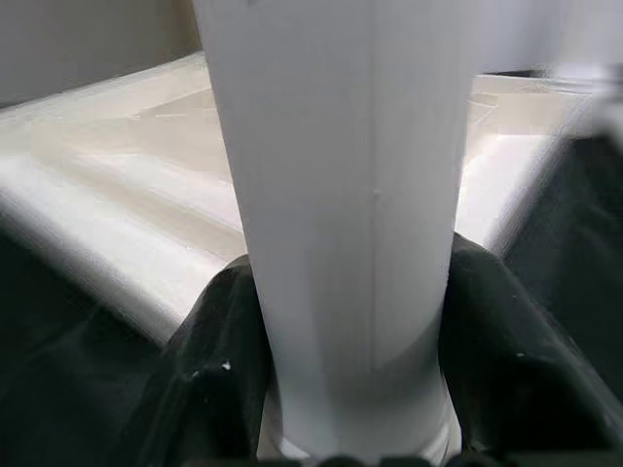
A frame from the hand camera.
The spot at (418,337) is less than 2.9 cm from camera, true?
No.

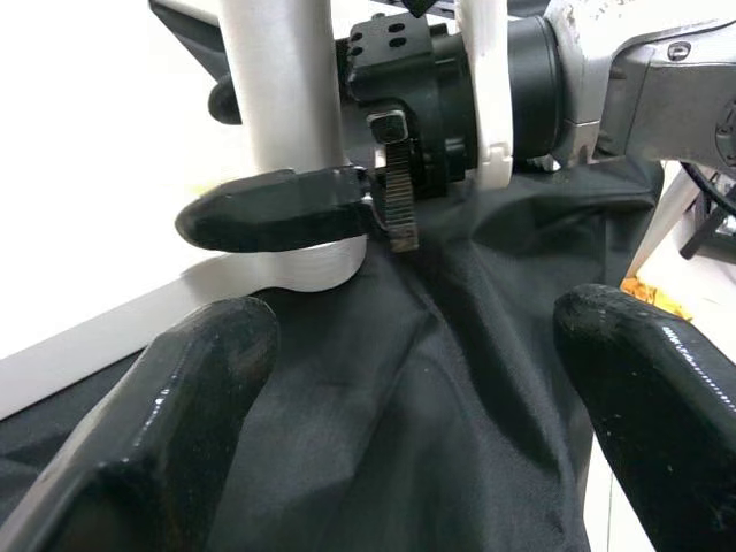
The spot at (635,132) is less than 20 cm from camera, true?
Yes.

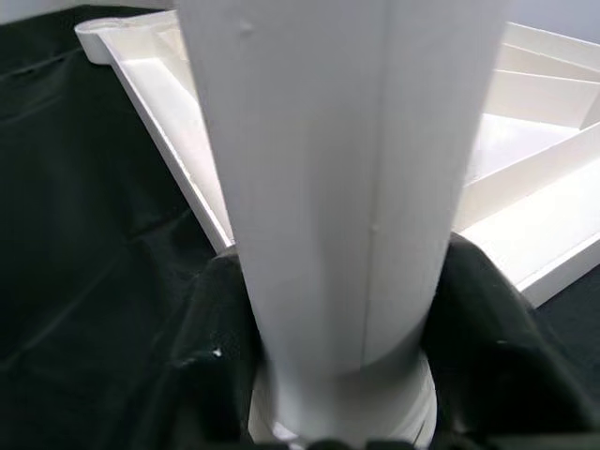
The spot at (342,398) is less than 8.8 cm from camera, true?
Yes.

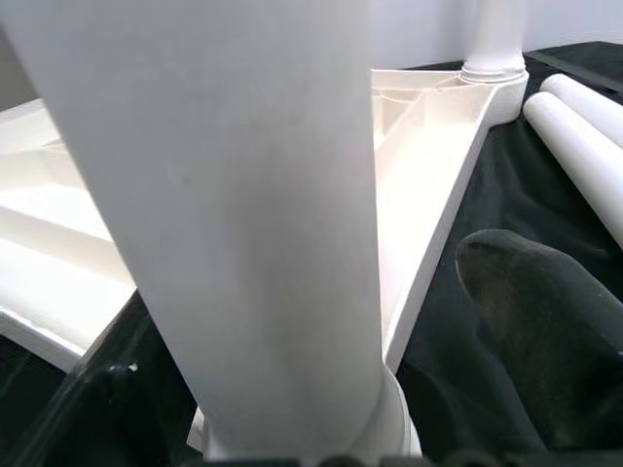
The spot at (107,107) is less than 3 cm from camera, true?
No.

